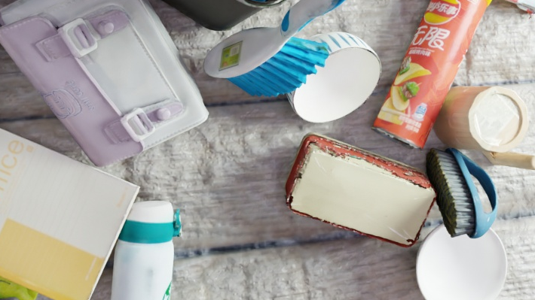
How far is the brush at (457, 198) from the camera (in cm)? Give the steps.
Opposite edges: (448, 148), (479, 238)
True size across the line of sight ≈ 11.4 cm
Apparent size = √((479 - 448)² + (238 - 148)²) = 95 px
Focal length ≈ 690 px
Distance from the camera = focal length · true size / apparent size = 690 · 11.4 / 95 = 82.8 cm
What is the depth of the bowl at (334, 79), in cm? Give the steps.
Opposite edges: (352, 34), (314, 123)
True size across the line of sight ≈ 11.5 cm
Apparent size = √((352 - 314)² + (123 - 34)²) = 97 px
Distance from the camera = focal length · true size / apparent size = 690 · 11.5 / 97 = 81.8 cm
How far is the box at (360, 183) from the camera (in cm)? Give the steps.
Opposite edges: (291, 168), (428, 216)
True size across the line of sight ≈ 17.2 cm
Apparent size = √((428 - 291)² + (216 - 168)²) = 145 px
Distance from the camera = focal length · true size / apparent size = 690 · 17.2 / 145 = 81.8 cm
